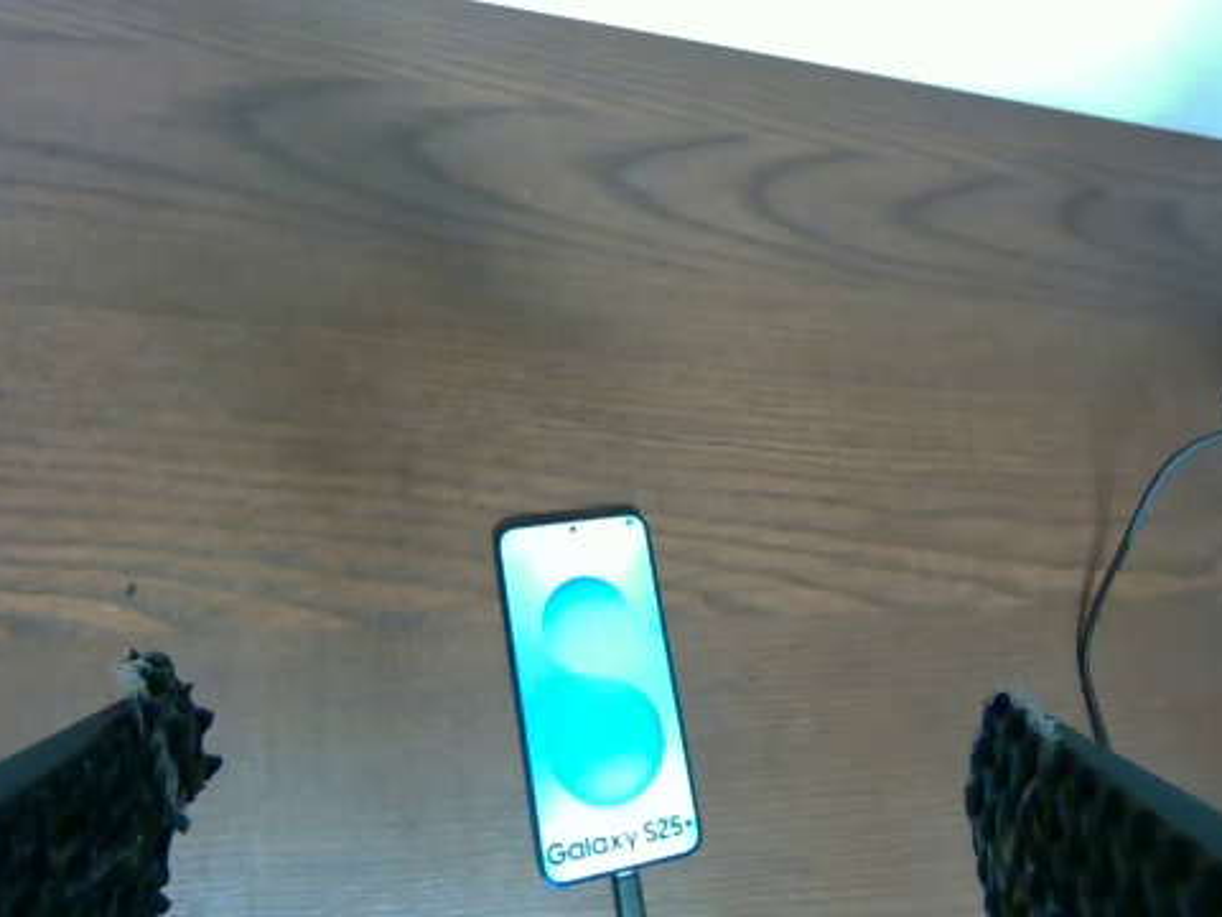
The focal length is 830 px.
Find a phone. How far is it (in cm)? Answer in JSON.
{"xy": [589, 645], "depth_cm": 38.0}
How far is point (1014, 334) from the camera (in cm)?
51.7
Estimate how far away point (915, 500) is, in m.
0.462
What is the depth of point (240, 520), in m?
0.361
